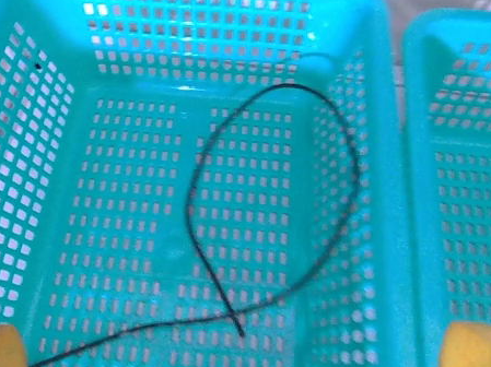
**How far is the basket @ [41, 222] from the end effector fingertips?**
0.261 m

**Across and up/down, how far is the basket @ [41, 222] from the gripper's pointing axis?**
left 0.139 m, then down 0.089 m

